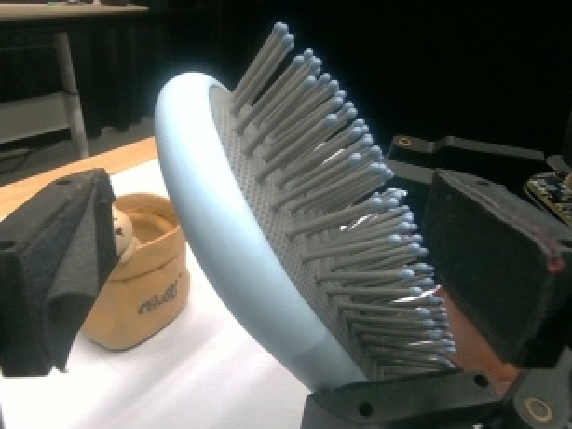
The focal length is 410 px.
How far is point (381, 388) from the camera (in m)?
0.076
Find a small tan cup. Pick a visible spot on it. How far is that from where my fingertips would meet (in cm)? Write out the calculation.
Where the fingertips would meet: at (268, 201), depth ≈ 10.8 cm
Small tan cup: at (144, 295), depth ≈ 25.4 cm
Ahead = object depth − fingertip depth = 25.4 − 10.8 = 14.6 cm
Right of the fingertips ≈ -7.1 cm
Down from the fingertips ≈ 5.3 cm
Total distance = √(ahead² + right² + down²) = √(14.6² + (-7.1)² + 5.3²) = 17.1 cm
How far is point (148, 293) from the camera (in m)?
0.255
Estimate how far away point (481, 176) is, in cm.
14.8
